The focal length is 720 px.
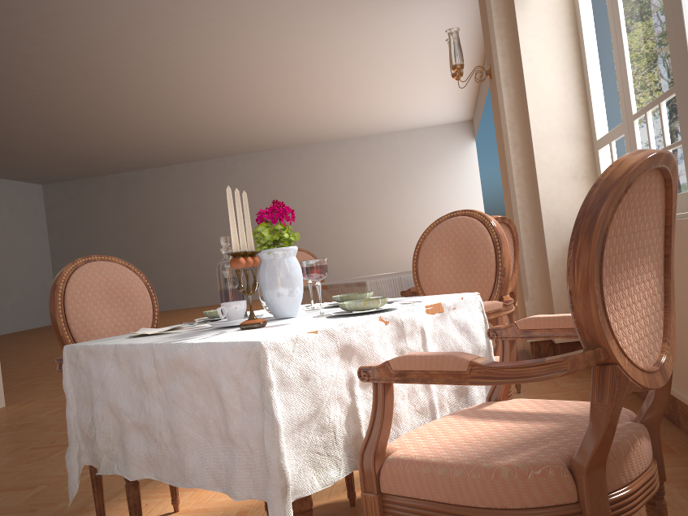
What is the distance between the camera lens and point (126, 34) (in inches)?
360

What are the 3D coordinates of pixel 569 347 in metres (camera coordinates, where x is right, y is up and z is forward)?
(1.37, -0.54, 4.40)

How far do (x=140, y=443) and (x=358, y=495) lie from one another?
106 centimetres

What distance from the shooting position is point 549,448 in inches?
50.2

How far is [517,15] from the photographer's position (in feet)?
14.5

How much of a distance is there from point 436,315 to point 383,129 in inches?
677

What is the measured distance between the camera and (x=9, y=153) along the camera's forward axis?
15666mm

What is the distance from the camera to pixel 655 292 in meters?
1.35

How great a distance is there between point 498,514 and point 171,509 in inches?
66.5

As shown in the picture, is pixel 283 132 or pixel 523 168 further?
pixel 283 132

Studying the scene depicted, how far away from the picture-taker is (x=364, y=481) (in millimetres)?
1389

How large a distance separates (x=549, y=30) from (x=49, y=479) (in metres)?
3.69

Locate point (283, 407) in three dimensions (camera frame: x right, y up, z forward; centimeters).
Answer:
(-11, -28, 135)

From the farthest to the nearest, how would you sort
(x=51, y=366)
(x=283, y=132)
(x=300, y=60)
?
(x=283, y=132) → (x=300, y=60) → (x=51, y=366)

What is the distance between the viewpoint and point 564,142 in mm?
4386

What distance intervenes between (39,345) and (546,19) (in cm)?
1046

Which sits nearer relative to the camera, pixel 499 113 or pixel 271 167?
pixel 499 113

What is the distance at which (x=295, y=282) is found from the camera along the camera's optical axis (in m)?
1.78

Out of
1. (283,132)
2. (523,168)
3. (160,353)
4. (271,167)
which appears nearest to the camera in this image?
(160,353)

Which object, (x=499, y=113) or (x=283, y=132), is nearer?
(x=499, y=113)

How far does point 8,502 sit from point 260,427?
2090mm

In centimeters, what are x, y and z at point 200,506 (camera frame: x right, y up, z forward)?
(-51, -88, 256)

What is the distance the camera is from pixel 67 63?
1002cm
